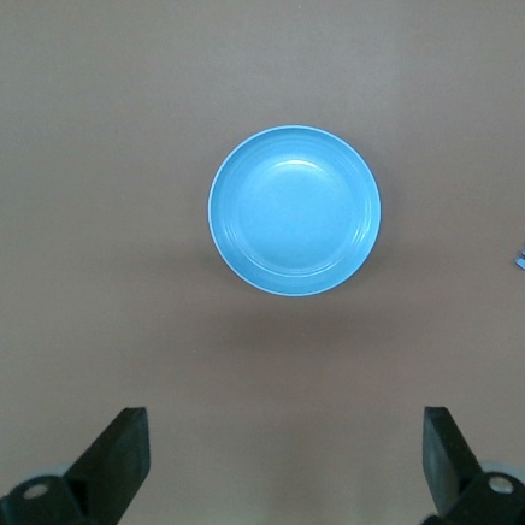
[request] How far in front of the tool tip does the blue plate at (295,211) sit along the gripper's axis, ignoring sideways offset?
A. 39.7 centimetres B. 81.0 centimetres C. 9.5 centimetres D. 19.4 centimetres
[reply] A
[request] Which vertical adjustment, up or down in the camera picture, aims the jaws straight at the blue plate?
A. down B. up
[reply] B
